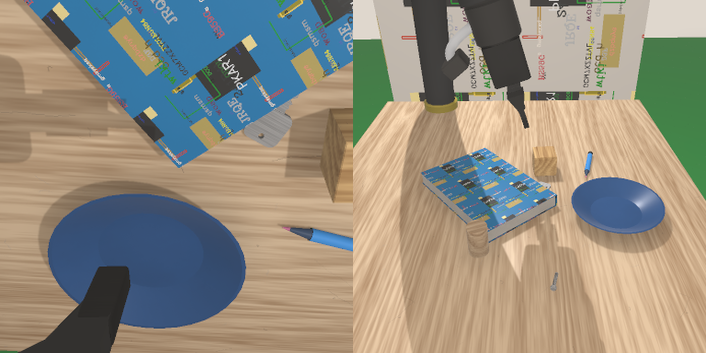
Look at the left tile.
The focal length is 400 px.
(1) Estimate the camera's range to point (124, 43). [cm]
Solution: about 21.9 centimetres
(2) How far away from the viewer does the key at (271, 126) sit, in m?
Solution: about 0.263 metres
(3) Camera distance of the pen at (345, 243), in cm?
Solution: about 30.7 centimetres
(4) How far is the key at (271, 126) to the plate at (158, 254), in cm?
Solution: about 14.8 centimetres
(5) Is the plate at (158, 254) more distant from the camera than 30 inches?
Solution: nope
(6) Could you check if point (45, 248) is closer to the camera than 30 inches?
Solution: yep
